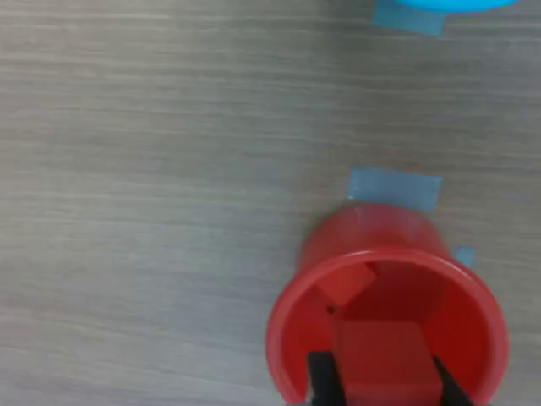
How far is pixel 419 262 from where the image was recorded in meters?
0.20

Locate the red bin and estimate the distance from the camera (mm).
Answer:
(463, 326), 233 mm

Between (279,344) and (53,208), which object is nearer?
(279,344)

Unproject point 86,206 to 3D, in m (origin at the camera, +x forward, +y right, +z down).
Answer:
(0.284, -0.100, 0.001)

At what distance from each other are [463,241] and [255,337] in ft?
0.42

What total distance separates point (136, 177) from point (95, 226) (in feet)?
0.13

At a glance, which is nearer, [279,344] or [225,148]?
[279,344]

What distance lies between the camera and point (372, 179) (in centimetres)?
25.9

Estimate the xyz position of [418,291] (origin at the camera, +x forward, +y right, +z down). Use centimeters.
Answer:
(27.0, 7.7, 4.5)

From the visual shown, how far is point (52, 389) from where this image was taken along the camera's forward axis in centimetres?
33.2

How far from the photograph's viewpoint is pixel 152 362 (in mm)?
315

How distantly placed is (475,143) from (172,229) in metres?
0.16

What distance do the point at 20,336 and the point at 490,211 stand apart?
28.0 cm

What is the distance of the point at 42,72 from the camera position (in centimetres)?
26.0

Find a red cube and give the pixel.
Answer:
[388, 359]

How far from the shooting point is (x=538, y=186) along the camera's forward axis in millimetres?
251

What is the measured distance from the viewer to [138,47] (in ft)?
0.82

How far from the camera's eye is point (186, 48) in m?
0.25

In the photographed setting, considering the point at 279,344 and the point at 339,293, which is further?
the point at 339,293
